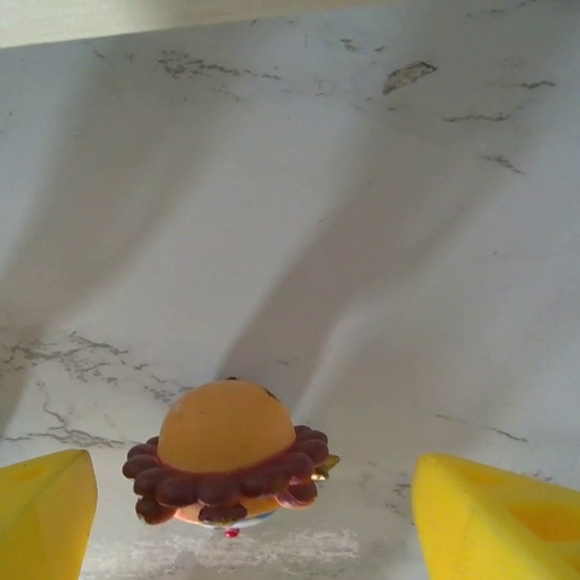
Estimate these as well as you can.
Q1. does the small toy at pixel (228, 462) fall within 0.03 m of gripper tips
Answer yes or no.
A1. yes

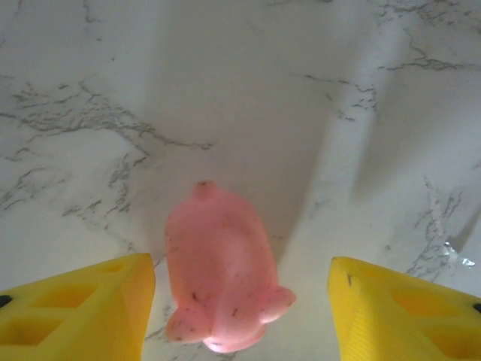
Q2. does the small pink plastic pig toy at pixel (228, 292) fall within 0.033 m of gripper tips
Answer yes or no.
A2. yes

